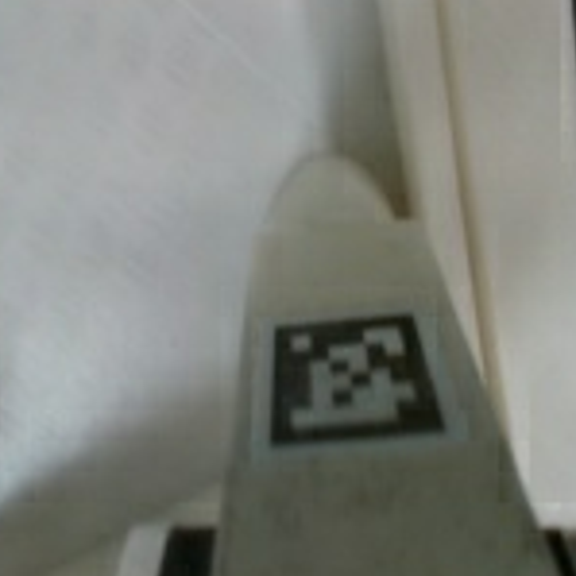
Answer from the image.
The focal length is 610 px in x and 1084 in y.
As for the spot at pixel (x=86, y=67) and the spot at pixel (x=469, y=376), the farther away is the spot at pixel (x=86, y=67).
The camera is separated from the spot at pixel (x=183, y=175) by 0.132 m.
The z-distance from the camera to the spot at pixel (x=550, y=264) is 0.109 m.
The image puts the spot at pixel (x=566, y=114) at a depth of 0.103 m.
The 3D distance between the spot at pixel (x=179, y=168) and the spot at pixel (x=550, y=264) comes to 0.076 m.
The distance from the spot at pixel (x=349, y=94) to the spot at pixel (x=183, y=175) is 0.037 m.
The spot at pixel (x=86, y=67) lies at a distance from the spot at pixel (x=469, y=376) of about 0.089 m.
